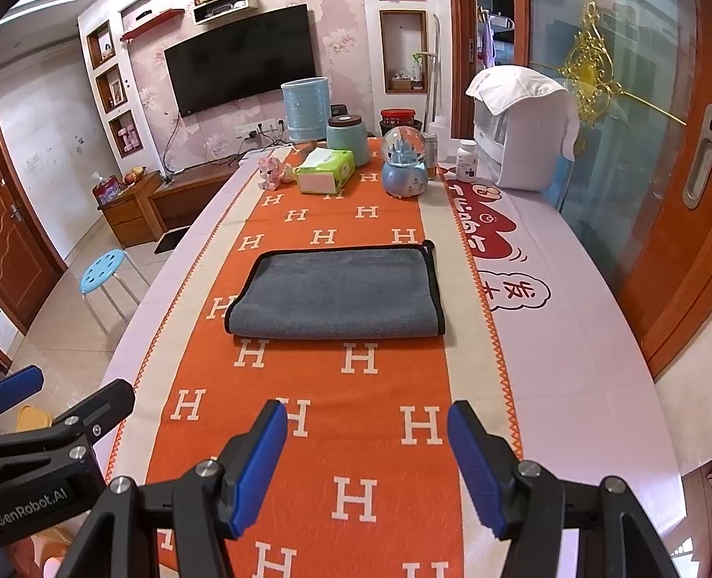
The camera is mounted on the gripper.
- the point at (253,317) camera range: 42 centimetres
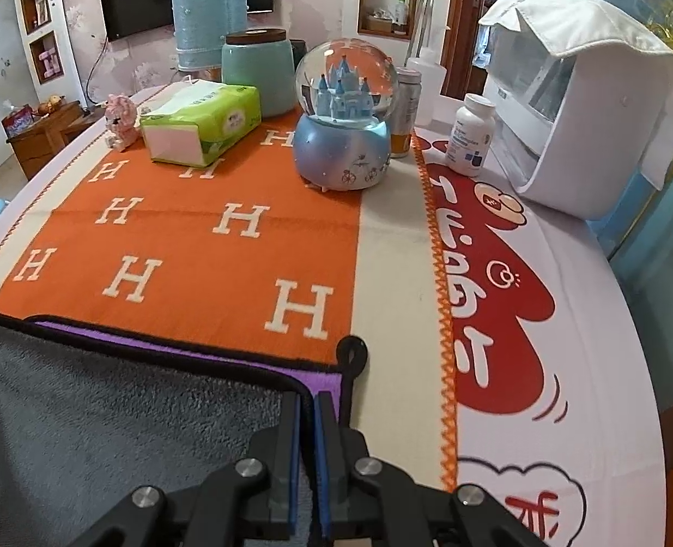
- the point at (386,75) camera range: 26 centimetres
